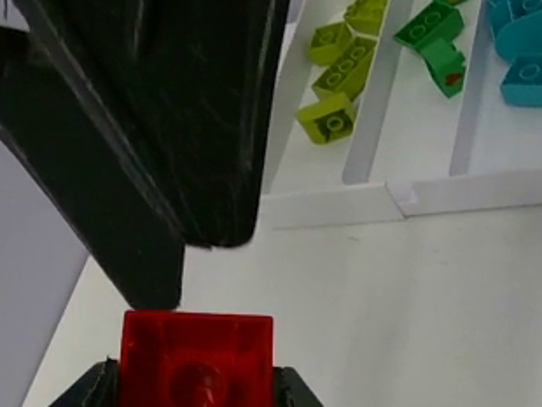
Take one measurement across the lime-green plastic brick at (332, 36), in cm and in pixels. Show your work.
Actual size ~ 4.4 cm
Opposite edges: (313, 61), (343, 23)
Size in pixels = sqrt((343 - 313)**2 + (61 - 23)**2) = 48 px
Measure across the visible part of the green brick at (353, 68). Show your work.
Actual size ~ 6.3 cm
Opposite edges: (328, 96), (375, 46)
Size in pixels = sqrt((375 - 328)**2 + (96 - 46)**2) = 69 px
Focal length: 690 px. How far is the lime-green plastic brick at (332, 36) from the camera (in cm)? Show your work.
Distance = focal length * actual size / size in pixels = 690 * 4.4 / 48 = 63.3 cm
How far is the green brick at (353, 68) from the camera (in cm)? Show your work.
Distance = focal length * actual size / size in pixels = 690 * 6.3 / 69 = 63.0 cm
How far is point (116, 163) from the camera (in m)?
0.19
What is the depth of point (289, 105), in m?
0.63
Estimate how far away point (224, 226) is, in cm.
11.1
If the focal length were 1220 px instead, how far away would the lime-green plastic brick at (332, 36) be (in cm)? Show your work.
Distance = focal length * actual size / size in pixels = 1220 * 4.4 / 48 = 111.8 cm
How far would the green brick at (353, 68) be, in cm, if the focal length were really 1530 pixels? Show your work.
Distance = focal length * actual size / size in pixels = 1530 * 6.3 / 69 = 139.7 cm
